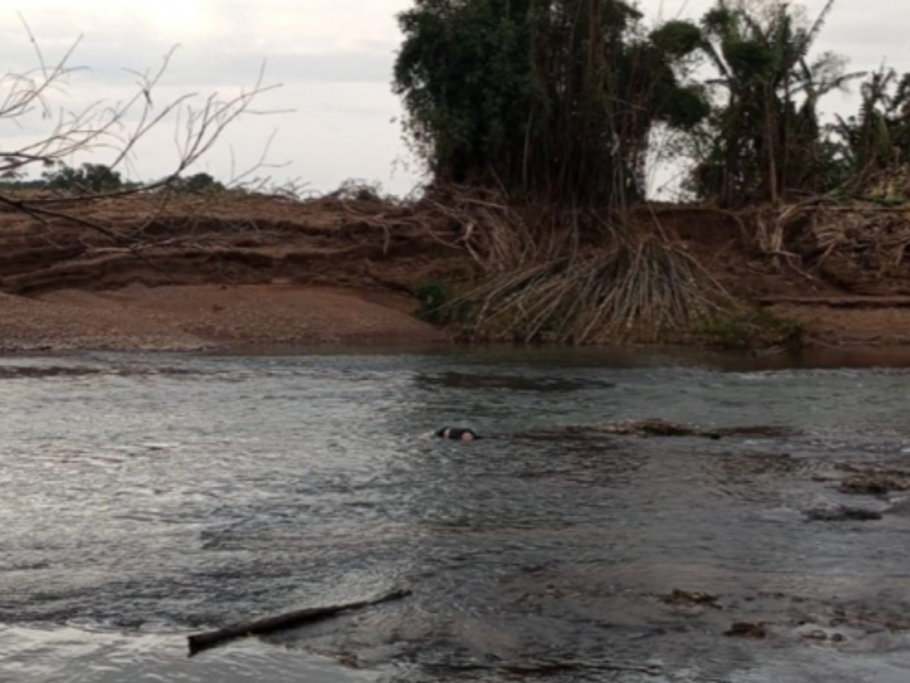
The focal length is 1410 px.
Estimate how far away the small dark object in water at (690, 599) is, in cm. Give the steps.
Edges: (661, 595), (719, 600)
True size ~ 23.1 cm
Size in pixels = sqrt((719 - 661)**2 + (600 - 595)**2) = 58 px
Depth = focal length * true size / size in pixels = 1410 * 23.1 / 58 = 561.6 cm
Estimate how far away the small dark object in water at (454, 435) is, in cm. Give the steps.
Edges: (433, 433), (481, 438)
True size ~ 35.3 cm
Size in pixels = sqrt((481 - 433)**2 + (438 - 433)**2) = 48 px
Depth = focal length * true size / size in pixels = 1410 * 35.3 / 48 = 1036.9 cm
